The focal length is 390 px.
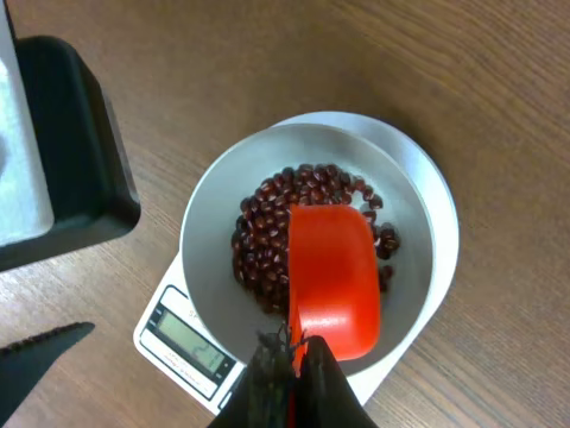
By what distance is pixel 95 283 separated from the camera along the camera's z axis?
1.000 feet

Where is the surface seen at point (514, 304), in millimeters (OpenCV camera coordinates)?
(142, 56, 231)

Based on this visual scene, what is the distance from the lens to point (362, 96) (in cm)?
25.2

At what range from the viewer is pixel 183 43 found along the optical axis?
28.2 cm

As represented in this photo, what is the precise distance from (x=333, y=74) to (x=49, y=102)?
0.211m

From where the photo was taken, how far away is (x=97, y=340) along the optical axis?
0.305 m

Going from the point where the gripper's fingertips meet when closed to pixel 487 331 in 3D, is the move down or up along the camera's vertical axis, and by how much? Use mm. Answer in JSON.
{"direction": "down", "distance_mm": 39}

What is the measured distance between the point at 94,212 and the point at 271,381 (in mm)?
47

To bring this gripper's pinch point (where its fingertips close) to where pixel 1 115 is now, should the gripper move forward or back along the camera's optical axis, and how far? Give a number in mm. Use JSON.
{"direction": "back", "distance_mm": 24}

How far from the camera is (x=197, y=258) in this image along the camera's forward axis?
0.198 meters

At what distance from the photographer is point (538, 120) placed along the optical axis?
0.742ft

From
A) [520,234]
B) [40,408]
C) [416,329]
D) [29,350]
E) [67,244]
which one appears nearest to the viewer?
[67,244]

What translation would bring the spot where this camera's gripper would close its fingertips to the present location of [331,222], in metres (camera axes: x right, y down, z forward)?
(0.013, -0.031, 0.042)

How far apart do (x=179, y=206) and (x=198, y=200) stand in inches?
3.98

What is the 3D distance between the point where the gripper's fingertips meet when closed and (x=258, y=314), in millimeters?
124

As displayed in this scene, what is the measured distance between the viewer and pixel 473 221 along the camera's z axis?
0.236 meters

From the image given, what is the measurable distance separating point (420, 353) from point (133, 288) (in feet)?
0.695

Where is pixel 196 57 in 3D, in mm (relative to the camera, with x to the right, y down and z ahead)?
(-63, -113, 280)

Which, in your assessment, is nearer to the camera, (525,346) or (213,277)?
(213,277)

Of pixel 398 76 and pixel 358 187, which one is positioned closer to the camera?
pixel 358 187

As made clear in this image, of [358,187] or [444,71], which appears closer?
[358,187]

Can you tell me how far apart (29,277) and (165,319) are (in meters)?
0.137

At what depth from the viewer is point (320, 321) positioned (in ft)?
0.419

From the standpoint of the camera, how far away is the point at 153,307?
10.70 inches

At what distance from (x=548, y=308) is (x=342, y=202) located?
144mm

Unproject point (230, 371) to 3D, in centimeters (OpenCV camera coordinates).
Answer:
(-3.6, 10.5, 25.9)

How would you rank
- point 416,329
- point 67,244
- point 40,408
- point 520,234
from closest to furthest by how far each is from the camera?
point 67,244 < point 416,329 < point 520,234 < point 40,408
